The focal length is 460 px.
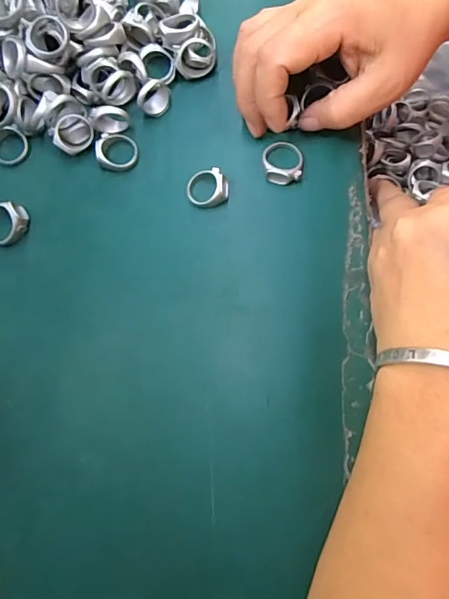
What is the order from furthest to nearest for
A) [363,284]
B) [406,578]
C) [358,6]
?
1. [363,284]
2. [358,6]
3. [406,578]

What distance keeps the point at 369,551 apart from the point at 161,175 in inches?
8.59

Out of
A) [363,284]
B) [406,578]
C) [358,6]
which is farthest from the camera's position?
[363,284]

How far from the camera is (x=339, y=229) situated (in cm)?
26.1

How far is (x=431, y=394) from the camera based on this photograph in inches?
7.57

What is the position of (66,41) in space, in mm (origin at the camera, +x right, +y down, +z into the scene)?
(-95, -155, 267)

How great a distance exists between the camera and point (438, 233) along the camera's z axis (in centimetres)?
20.9

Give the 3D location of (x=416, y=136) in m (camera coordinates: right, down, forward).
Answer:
(0.149, -0.126, 0.332)

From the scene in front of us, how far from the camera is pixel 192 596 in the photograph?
0.243 meters

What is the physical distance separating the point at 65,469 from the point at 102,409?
0.111ft

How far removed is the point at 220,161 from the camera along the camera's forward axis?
27.5cm

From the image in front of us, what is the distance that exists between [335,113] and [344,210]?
0.055 m

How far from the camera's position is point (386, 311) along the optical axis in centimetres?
22.3

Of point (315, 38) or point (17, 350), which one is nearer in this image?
point (315, 38)

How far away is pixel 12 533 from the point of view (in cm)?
25.4

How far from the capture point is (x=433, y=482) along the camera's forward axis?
182 mm

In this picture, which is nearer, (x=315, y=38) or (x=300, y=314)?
(x=315, y=38)

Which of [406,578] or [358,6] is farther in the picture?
[358,6]

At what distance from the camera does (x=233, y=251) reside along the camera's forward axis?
26.3 cm

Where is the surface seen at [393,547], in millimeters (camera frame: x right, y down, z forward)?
(66, 95, 186)

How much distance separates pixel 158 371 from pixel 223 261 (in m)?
0.071

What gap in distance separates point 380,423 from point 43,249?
20.7 cm
